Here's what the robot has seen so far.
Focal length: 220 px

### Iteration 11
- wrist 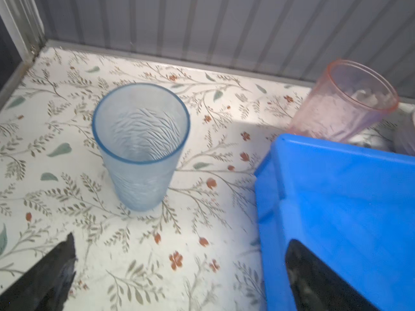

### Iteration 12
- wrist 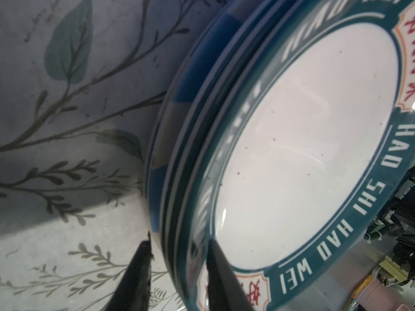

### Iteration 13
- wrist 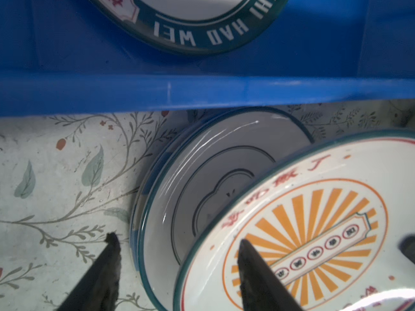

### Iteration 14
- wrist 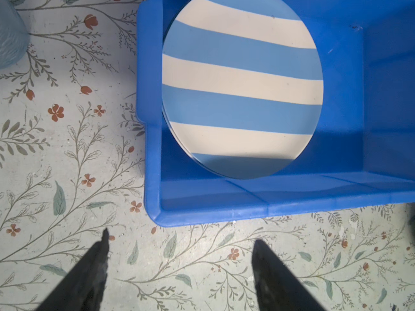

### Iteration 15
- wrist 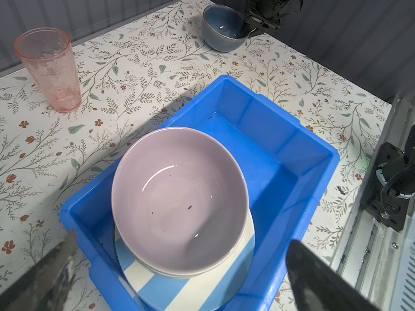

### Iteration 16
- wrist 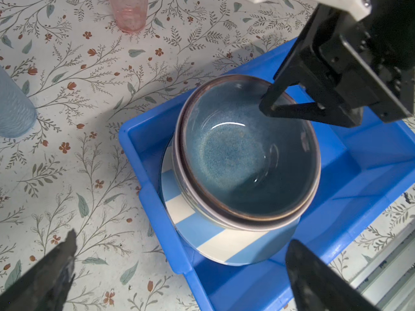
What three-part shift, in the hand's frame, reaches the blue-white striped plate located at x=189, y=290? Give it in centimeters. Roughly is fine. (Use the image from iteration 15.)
2 to the right, 21 down, 10 forward
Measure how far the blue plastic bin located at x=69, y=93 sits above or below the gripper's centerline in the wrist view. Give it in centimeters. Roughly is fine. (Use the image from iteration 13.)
7 up
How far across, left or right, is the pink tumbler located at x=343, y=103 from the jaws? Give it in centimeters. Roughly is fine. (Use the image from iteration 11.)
20 to the right
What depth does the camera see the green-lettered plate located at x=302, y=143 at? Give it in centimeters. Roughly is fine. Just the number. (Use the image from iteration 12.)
12
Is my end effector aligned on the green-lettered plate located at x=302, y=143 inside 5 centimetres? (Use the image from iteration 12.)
nope
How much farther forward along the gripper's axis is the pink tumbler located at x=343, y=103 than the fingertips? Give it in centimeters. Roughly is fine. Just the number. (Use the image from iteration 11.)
18
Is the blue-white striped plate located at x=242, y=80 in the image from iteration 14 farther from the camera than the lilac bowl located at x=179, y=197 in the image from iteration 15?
nope
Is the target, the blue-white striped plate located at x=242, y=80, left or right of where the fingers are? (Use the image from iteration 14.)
right
